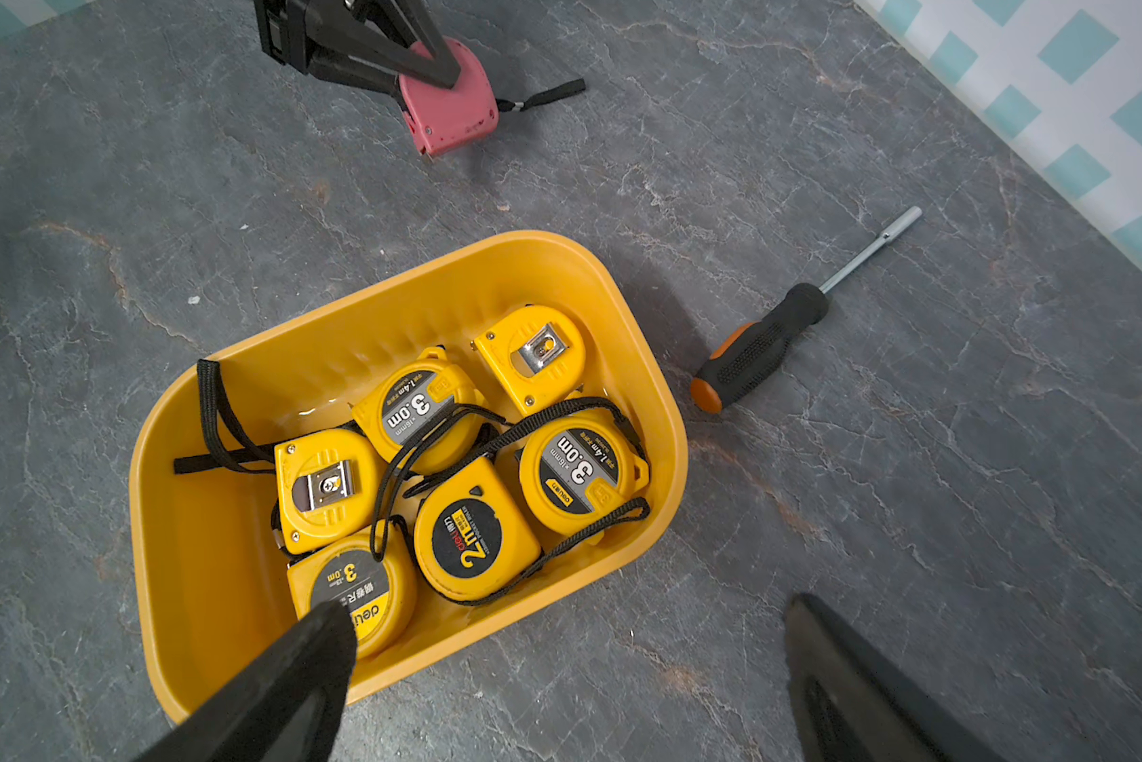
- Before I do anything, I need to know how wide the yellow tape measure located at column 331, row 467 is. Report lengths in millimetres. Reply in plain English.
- The physical width of the yellow tape measure located at column 331, row 467 comes out to 52 mm.
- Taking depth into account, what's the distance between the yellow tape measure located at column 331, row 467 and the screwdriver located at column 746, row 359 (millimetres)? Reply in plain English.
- The yellow tape measure located at column 331, row 467 and the screwdriver located at column 746, row 359 sit about 232 mm from each other.
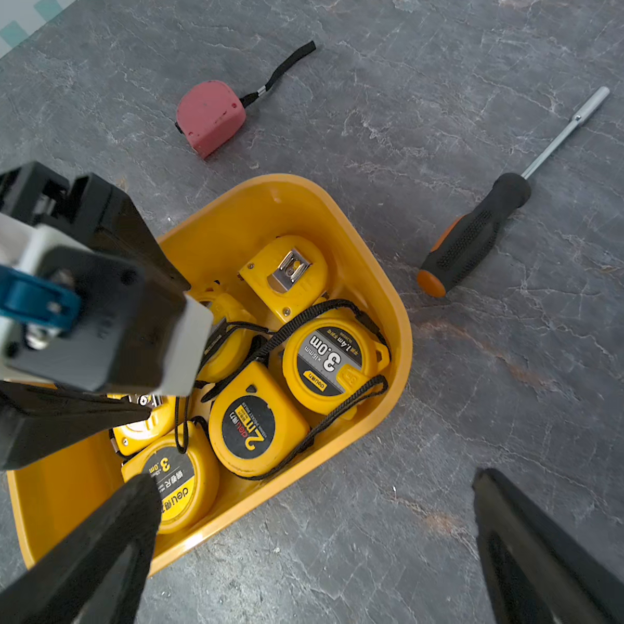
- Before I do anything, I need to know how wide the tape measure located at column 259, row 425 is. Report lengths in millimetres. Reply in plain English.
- The physical width of the tape measure located at column 259, row 425 comes out to 56 mm.
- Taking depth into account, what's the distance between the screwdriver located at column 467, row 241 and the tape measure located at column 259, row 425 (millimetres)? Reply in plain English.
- The screwdriver located at column 467, row 241 and the tape measure located at column 259, row 425 sit about 172 mm from each other.
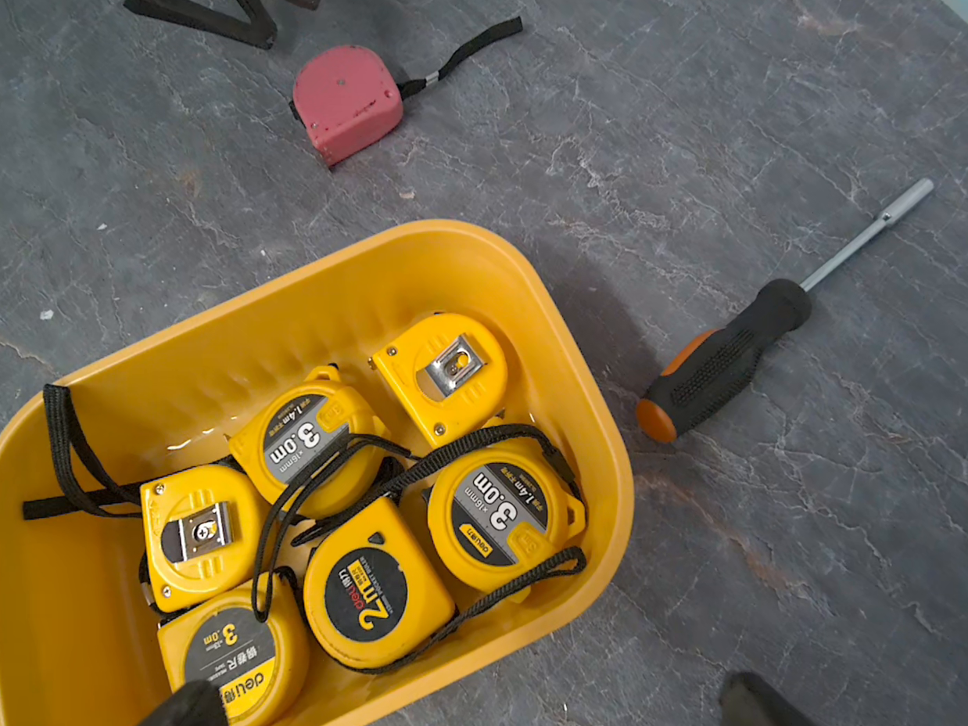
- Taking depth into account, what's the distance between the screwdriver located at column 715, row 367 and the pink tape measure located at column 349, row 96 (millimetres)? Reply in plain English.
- The screwdriver located at column 715, row 367 and the pink tape measure located at column 349, row 96 sit about 246 mm from each other.
